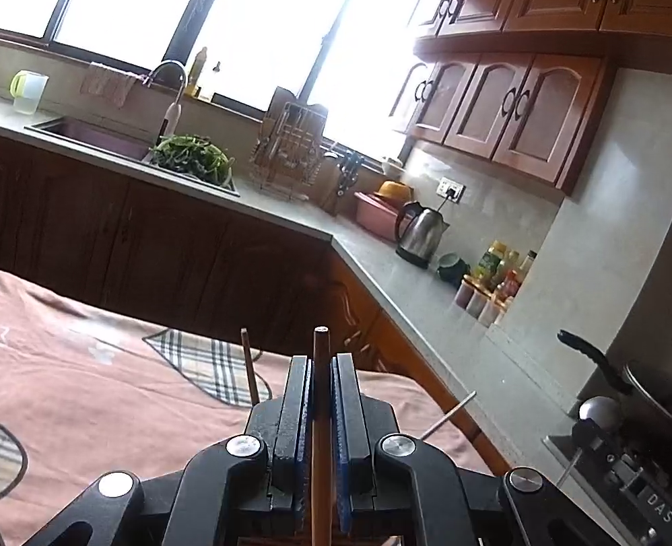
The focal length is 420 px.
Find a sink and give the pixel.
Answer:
(93, 139)

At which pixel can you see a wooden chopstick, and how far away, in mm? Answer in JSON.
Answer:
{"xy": [320, 492], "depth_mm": 106}

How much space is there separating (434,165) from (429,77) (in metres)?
0.471

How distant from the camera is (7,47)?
1201 mm

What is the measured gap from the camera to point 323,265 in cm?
145.2

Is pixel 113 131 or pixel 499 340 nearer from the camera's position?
pixel 499 340

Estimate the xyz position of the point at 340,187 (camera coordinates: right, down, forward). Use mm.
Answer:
(20, -373, 1792)

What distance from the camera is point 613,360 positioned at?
79.6 cm

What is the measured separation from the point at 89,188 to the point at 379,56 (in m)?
1.591

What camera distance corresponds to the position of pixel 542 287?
101.2 centimetres

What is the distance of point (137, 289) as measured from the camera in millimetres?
1317

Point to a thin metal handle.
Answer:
[448, 414]

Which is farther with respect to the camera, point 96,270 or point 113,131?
point 113,131

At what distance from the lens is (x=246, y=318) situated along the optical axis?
1.490 m

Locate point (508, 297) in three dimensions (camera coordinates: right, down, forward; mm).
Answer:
(558, 80, 1263)

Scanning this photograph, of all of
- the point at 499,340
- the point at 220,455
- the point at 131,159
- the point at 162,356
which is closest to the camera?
the point at 220,455

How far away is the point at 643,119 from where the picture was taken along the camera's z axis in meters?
0.789

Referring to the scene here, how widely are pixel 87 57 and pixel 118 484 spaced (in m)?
2.078

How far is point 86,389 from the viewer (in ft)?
1.317

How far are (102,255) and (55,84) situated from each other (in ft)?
2.856
